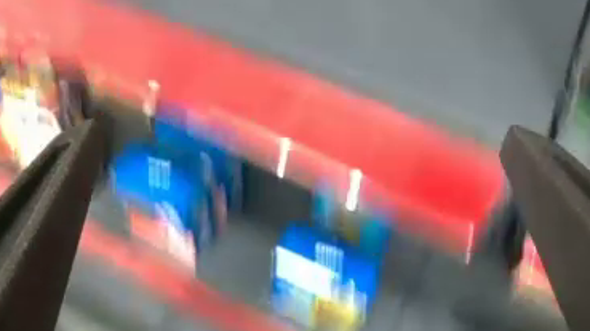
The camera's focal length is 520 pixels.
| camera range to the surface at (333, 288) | 494mm. |
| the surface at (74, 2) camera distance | 273mm. |
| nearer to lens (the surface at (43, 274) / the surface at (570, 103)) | The surface at (43, 274). |
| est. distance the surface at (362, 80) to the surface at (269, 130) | 53mm. |
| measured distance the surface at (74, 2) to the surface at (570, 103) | 250mm. |
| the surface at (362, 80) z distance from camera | 245mm. |
